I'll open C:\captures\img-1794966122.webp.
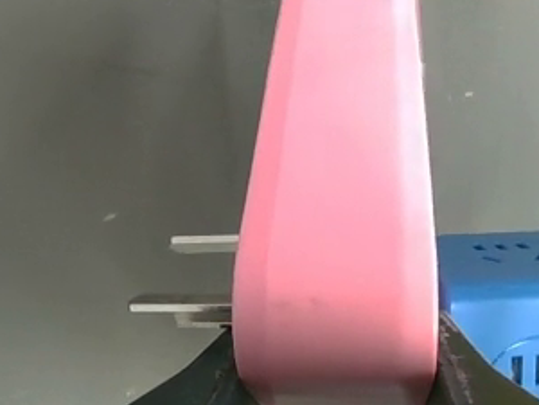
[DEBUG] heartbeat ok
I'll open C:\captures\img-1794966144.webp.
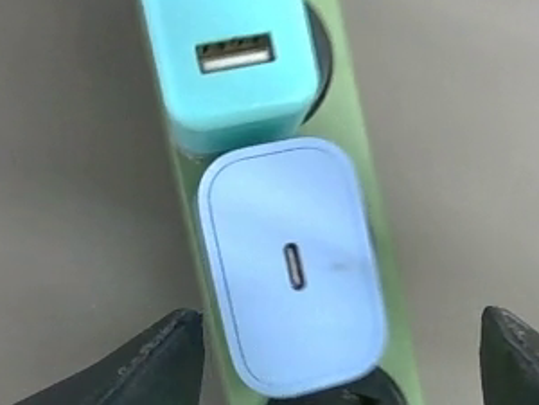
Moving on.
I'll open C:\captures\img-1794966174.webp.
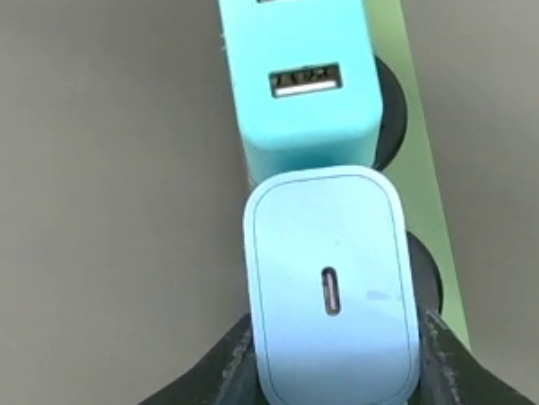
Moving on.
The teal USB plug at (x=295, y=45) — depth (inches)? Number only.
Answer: 5.0
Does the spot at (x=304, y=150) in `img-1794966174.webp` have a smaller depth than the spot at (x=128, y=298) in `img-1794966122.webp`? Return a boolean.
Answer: True
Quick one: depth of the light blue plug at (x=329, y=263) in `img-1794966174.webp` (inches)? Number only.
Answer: 4.9
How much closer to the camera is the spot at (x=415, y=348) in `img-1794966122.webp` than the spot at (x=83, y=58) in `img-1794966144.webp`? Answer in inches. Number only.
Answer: 3.3
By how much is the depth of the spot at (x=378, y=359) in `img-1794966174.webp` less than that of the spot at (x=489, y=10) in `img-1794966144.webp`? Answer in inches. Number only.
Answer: 3.3
